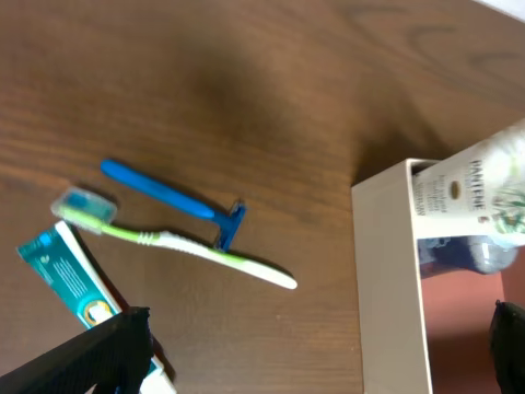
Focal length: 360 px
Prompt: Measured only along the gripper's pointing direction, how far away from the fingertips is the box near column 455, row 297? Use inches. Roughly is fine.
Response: Around 9 in.

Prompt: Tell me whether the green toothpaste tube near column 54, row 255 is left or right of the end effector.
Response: Left.

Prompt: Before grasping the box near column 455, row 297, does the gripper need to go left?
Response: No.

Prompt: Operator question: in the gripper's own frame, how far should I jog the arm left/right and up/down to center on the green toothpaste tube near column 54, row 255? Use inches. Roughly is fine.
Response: Left: 7 in / down: 3 in.

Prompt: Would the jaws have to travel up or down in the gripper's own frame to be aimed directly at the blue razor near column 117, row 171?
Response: Down.

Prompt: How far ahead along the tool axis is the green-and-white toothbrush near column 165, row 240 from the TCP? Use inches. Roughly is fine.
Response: Around 6 in.

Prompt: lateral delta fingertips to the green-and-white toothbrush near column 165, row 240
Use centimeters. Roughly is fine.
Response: Left: 11 cm.

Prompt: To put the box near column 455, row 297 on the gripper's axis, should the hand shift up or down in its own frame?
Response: Down.

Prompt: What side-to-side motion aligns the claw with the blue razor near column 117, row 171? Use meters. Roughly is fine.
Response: Left: 0.15 m.

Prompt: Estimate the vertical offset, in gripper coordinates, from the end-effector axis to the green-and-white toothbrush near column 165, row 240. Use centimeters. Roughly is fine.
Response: Down: 8 cm.

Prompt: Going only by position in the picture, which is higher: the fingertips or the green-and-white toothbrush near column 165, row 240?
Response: The green-and-white toothbrush near column 165, row 240.

